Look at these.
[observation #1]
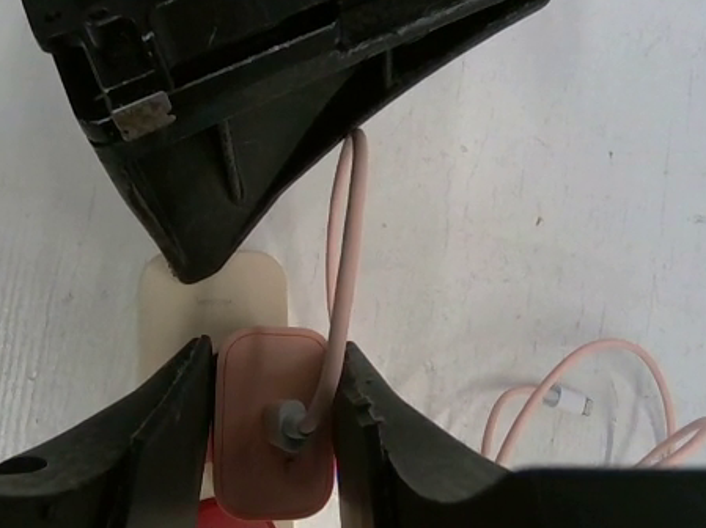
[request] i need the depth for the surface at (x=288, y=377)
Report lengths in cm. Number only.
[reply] 13.5
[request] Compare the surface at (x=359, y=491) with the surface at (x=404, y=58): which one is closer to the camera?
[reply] surface at (x=359, y=491)
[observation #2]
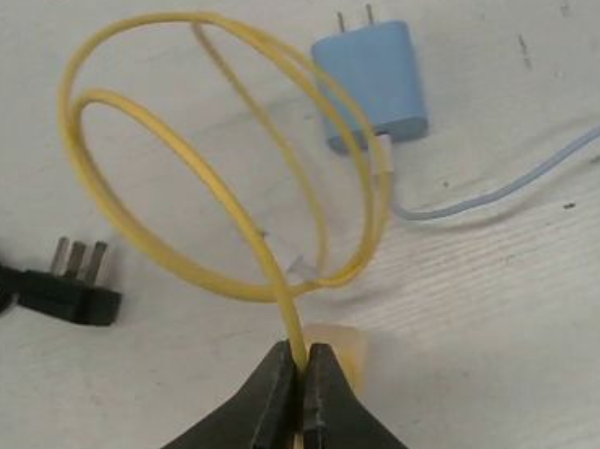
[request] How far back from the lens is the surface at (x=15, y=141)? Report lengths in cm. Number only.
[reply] 33.0
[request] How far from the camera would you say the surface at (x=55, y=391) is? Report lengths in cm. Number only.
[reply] 30.5
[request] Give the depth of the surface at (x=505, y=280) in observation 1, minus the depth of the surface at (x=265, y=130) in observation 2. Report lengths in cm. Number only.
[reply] -4.8
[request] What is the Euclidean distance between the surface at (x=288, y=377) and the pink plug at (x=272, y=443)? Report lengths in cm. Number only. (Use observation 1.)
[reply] 1.5
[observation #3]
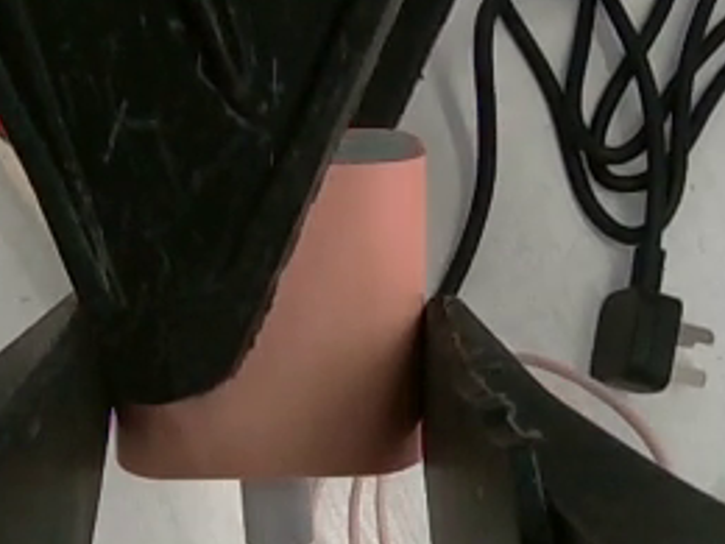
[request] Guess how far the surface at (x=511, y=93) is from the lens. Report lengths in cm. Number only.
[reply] 43.3
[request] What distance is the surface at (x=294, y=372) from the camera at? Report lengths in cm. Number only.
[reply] 13.8
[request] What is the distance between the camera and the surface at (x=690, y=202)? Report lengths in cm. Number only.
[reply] 43.5
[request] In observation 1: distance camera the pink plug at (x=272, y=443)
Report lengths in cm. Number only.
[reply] 13.3
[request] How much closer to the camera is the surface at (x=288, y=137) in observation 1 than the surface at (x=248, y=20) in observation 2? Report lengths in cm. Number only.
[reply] 16.2
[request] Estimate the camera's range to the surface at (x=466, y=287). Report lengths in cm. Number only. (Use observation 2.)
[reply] 26.6
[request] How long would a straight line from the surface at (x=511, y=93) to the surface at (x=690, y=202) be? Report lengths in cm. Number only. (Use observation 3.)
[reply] 8.2
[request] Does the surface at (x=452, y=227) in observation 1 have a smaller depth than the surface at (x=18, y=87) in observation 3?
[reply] no
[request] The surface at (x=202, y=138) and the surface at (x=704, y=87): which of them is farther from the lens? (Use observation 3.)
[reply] surface at (x=704, y=87)
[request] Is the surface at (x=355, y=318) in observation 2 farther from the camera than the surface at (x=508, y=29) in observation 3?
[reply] no
